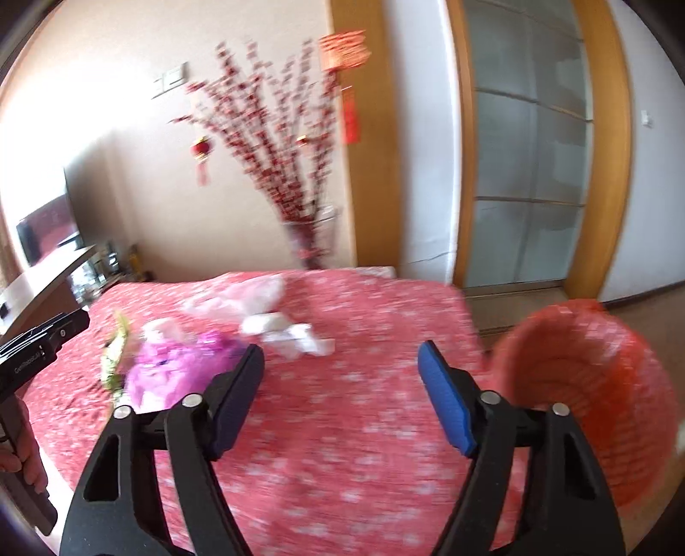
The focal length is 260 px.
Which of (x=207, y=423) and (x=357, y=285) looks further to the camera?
(x=357, y=285)

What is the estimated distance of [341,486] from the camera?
0.148 m

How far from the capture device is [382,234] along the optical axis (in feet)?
2.820

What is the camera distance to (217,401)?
0.238 feet

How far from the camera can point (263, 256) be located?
0.952m

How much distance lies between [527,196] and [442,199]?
25.99 inches

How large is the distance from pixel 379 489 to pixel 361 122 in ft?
2.637

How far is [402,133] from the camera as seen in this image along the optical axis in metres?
0.697

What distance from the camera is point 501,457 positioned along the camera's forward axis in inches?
1.76

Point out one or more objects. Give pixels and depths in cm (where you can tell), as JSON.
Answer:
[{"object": "pink bag", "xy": [180, 367], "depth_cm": 19.0}, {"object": "red bin", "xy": [600, 385]}, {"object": "white wad", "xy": [291, 331], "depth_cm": 26.2}]

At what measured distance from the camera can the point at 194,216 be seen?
34.34 inches

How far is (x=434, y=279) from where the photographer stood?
3.167ft

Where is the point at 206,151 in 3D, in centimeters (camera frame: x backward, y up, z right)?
(-31.0, 18.1, -19.3)

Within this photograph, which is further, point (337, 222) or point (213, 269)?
point (213, 269)

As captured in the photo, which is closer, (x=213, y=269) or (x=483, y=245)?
(x=213, y=269)

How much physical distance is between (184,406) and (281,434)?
152 mm

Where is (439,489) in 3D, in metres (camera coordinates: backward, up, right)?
(-0.134, -0.151, 0.070)

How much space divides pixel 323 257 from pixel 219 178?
519 mm
